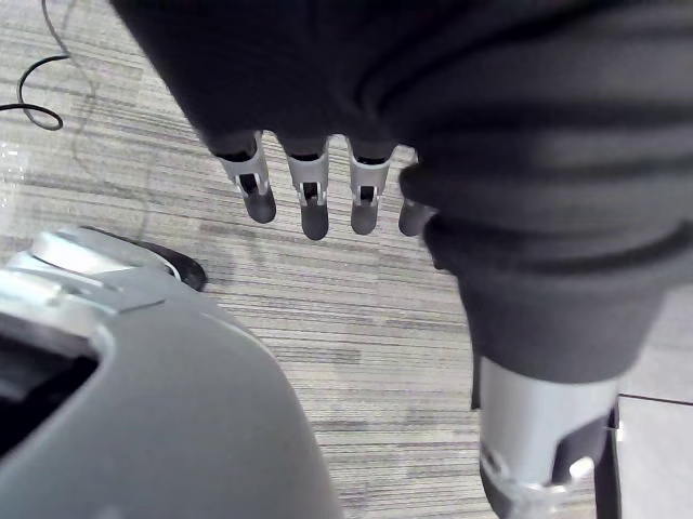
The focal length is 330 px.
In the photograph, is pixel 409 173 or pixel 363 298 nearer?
pixel 409 173

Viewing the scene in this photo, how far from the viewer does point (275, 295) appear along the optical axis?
23.08 inches

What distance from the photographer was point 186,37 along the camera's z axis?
0.06m

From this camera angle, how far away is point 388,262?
0.66 metres

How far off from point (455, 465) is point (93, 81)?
0.95 metres

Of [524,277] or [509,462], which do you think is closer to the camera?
[524,277]

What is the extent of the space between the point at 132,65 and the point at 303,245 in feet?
1.39

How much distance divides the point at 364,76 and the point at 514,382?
7.5cm

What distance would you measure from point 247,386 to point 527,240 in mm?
124

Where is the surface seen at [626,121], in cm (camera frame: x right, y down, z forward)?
(3.8, -2.1, 4.6)

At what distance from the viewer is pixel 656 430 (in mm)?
690

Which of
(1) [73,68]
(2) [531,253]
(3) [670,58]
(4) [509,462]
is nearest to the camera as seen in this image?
(3) [670,58]

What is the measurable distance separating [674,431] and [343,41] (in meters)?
0.96

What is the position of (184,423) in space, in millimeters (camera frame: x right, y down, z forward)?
(-60, 54, 115)

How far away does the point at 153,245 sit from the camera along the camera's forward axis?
535 mm

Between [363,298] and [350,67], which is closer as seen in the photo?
[350,67]

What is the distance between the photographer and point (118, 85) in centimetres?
55.0

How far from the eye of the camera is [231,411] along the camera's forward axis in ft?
0.42

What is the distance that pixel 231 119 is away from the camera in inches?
3.30

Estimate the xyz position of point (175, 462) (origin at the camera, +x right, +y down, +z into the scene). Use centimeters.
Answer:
(-5.9, 6.3, 10.6)

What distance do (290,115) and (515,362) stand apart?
0.08 meters

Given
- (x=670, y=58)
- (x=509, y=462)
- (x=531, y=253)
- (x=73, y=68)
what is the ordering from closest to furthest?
(x=670, y=58), (x=531, y=253), (x=509, y=462), (x=73, y=68)

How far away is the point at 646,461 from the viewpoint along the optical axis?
0.70 m
